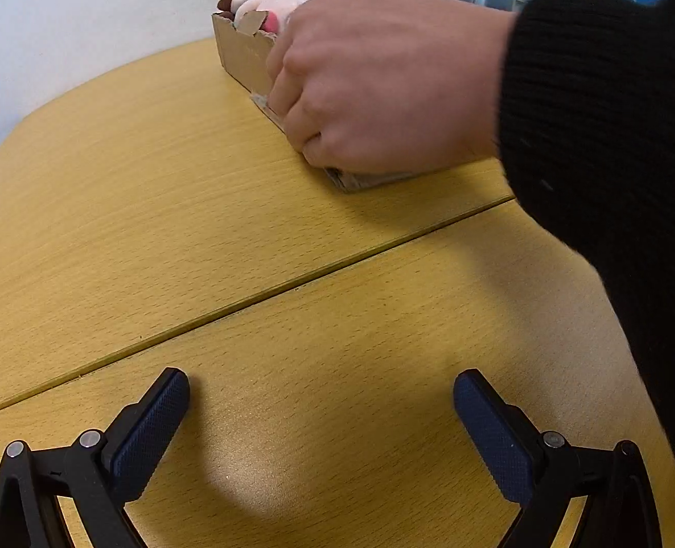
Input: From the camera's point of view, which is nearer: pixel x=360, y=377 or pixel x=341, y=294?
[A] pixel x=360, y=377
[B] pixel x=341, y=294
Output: [A]
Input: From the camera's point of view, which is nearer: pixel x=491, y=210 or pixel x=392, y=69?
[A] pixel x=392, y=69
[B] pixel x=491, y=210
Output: [A]
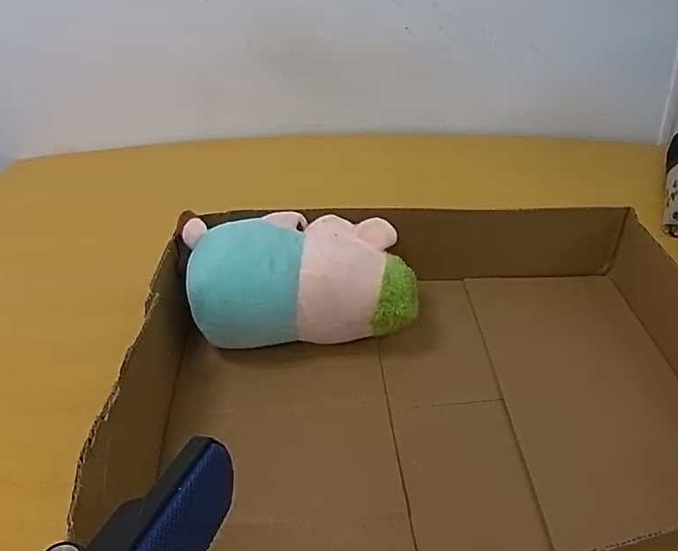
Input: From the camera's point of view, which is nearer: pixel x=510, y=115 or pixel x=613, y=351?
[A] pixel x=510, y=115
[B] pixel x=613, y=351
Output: [B]
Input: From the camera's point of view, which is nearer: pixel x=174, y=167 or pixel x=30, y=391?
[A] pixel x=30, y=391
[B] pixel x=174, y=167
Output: [A]
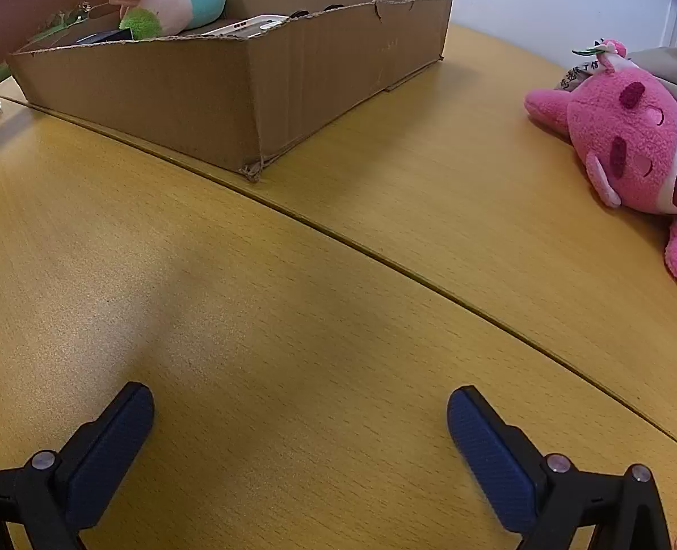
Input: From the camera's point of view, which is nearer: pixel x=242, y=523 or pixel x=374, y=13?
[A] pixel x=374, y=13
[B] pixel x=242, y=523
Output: [B]
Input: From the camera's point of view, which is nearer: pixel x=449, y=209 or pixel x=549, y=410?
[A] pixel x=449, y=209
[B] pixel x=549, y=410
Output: [B]
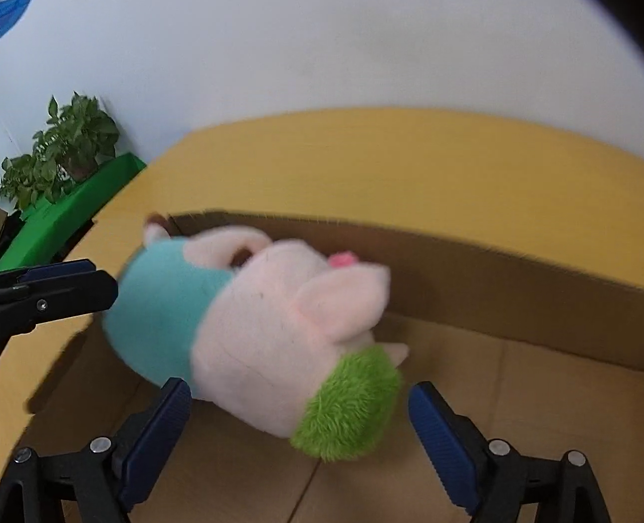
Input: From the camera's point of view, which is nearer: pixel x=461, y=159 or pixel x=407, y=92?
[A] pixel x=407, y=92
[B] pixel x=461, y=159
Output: [B]
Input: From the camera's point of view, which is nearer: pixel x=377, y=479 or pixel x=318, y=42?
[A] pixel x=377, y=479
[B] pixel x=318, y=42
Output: [A]
